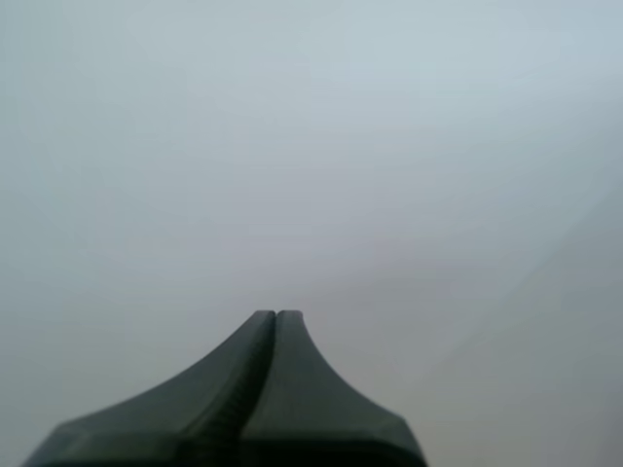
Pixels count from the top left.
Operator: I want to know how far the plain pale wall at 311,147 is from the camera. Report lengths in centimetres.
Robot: Approximately 39.5 cm.
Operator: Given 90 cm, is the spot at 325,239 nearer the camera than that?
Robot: Yes.
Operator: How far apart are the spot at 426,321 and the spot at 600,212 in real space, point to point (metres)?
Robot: Somewhere around 0.266 m.
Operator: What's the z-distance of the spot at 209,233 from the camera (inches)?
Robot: Around 15.5 in.
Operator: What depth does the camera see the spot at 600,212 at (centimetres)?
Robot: The camera is 47.9 cm from the spot at 600,212.
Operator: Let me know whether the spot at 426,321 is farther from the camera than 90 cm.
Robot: No.
